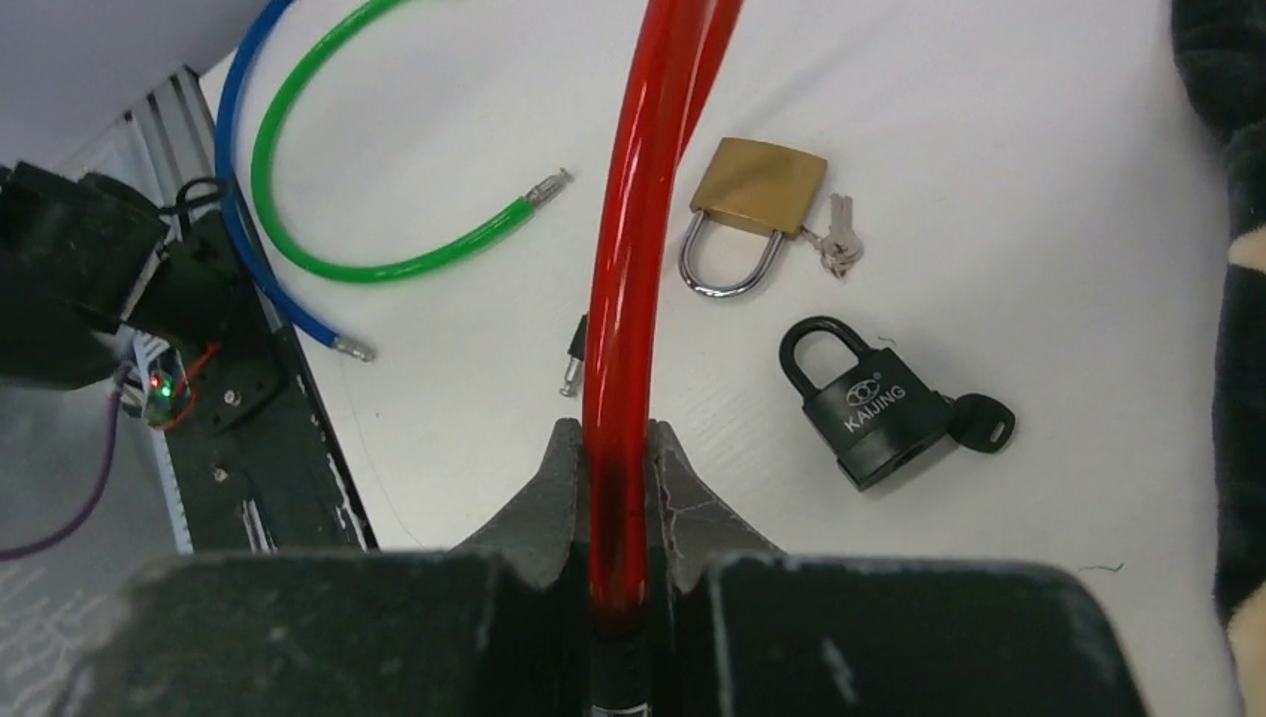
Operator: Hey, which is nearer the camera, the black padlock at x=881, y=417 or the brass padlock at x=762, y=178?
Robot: the black padlock
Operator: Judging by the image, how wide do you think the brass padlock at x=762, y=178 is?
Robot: ~6 centimetres
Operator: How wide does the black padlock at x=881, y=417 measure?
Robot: ~5 centimetres
